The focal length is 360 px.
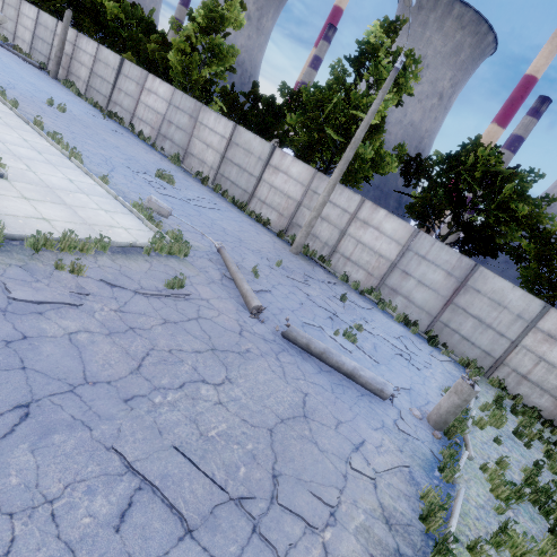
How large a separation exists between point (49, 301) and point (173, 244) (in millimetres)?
4652

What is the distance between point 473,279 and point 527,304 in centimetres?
211

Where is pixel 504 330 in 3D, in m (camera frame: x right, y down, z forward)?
(9.15, 2.14, 14.37)

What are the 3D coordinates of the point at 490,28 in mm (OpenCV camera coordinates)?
(43669, -50838, 77066)

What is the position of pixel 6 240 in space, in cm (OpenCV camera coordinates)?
(-512, -70, 695)

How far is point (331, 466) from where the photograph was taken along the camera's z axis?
5.70 m

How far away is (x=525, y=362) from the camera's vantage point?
551 inches

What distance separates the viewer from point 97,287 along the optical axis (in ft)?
23.0

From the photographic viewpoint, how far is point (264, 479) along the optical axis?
190 inches

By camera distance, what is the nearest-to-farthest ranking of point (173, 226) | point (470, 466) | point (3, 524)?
point (3, 524) → point (470, 466) → point (173, 226)

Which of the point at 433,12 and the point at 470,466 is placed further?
the point at 433,12

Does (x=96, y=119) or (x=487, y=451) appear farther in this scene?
(x=96, y=119)

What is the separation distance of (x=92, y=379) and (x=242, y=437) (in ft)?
7.56

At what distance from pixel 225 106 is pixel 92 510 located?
26.0 metres

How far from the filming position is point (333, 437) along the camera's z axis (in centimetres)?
638

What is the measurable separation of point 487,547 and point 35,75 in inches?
1325

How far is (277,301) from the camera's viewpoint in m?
10.9

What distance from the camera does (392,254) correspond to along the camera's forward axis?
655 inches

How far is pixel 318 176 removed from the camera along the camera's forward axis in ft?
60.5

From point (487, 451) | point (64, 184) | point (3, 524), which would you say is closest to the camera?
point (3, 524)

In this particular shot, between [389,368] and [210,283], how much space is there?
576cm

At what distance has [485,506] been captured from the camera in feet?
22.1

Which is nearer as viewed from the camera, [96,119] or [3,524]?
[3,524]
